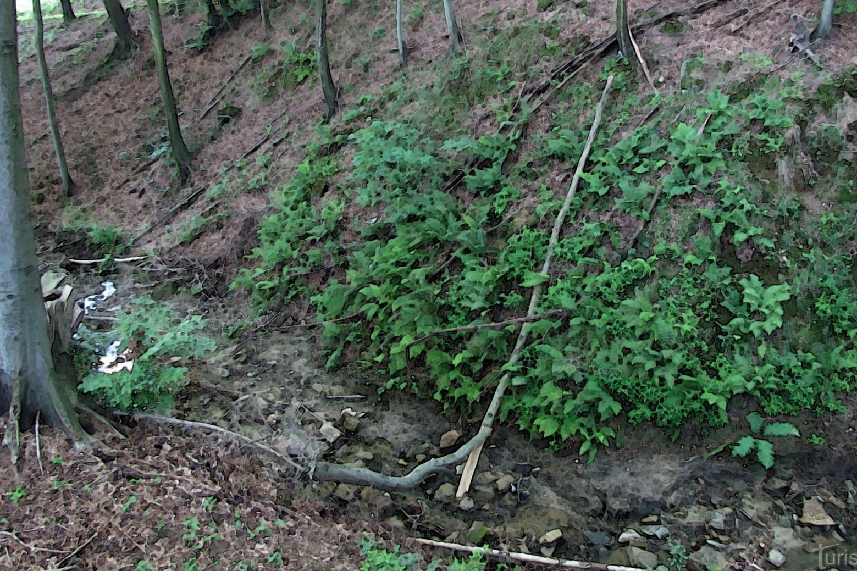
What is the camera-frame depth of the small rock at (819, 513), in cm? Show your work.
Edge pixels: (801, 521), (834, 521)
Physical size across the view ~ 28.9 cm
Size in pixels = 834 - 801 = 33 px
Focal length ~ 630 px
Distance from the camera = focal length * physical size / size in pixels = 630 * 28.9 / 33 = 551.7 cm
